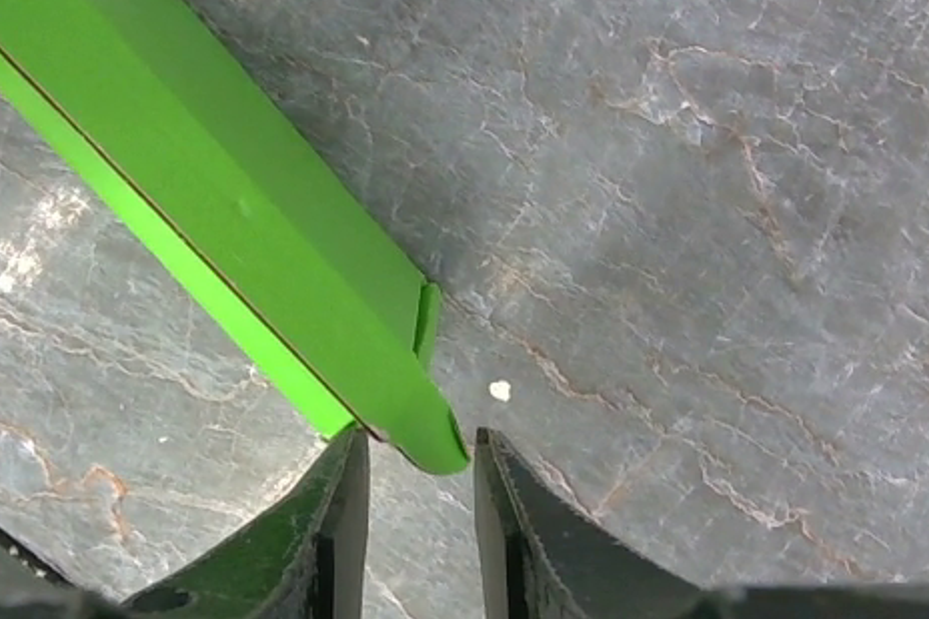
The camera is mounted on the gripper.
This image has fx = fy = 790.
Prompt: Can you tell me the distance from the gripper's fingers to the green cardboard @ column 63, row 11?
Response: 10.2 cm

